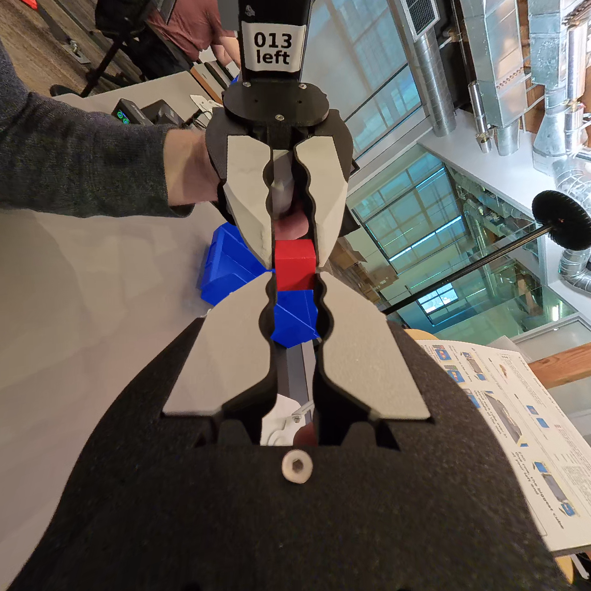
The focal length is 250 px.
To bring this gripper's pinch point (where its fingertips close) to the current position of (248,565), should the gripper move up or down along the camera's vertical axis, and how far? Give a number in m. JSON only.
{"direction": "down", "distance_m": 0.052}

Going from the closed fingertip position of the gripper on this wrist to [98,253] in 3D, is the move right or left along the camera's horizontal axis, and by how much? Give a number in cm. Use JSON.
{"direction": "left", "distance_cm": 29.2}

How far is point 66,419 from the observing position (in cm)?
24.8

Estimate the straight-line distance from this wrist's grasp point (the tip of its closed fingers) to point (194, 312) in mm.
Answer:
363

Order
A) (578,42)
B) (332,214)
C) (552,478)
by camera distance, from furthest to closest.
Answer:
(578,42)
(552,478)
(332,214)

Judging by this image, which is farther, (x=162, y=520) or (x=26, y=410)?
(x=26, y=410)

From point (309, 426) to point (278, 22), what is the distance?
43.2 cm

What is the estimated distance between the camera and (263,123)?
16.0cm

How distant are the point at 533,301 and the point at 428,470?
18.014 ft

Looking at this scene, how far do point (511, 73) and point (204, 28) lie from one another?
9.949ft

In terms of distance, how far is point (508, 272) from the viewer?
4.24m

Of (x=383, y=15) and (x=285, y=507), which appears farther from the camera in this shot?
(x=383, y=15)

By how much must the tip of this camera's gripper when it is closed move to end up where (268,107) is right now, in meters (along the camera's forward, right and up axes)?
(0.023, -0.019, 0.115)

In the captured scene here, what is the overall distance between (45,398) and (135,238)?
11.00 inches

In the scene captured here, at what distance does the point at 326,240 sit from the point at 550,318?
519.5 centimetres

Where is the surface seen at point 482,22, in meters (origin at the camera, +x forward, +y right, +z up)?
(2.305, 1.741, 2.542)

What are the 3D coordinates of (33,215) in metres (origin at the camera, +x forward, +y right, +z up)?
(0.321, -0.339, 0.104)

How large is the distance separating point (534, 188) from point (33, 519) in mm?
4135

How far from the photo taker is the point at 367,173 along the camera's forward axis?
497.1 centimetres

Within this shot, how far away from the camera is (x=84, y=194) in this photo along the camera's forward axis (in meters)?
0.26

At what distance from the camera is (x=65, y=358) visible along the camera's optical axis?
0.893ft

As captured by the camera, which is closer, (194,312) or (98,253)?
(98,253)

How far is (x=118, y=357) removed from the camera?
1.032 feet

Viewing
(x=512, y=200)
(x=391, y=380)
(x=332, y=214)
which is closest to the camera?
(x=391, y=380)

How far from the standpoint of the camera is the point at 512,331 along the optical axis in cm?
401.8

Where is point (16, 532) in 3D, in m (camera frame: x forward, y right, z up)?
(0.193, -0.217, -0.185)

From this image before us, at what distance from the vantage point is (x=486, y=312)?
14.988 ft
